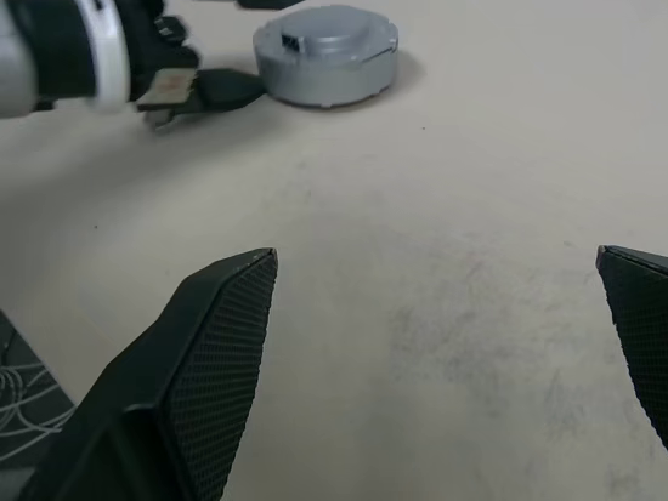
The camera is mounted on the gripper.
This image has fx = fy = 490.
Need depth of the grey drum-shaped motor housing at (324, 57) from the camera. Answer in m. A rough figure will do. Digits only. 0.28
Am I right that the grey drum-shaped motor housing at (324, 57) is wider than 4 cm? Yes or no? yes
